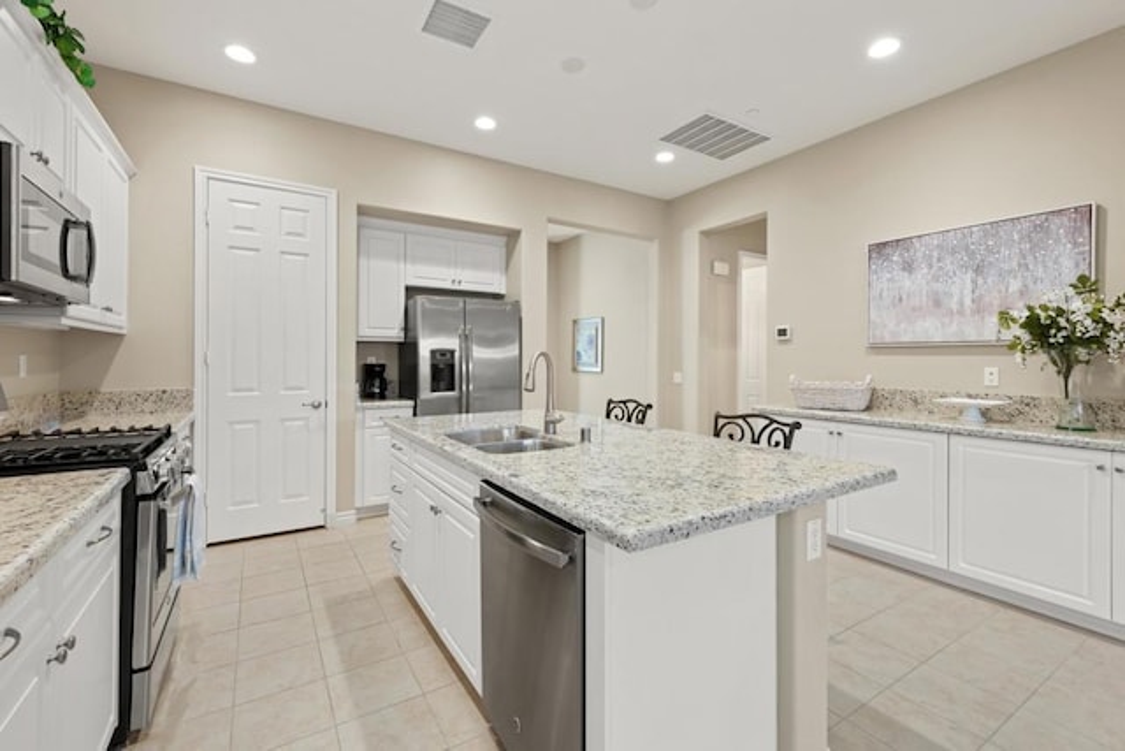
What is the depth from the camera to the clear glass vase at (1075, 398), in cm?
267.8
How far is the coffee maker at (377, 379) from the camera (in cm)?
437.3
